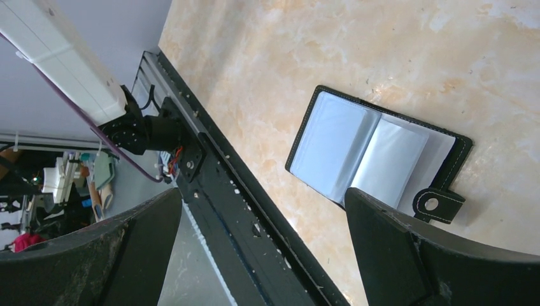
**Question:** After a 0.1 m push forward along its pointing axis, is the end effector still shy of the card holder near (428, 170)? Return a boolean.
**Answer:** false

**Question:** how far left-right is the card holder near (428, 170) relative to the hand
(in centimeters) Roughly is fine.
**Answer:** right by 13 cm

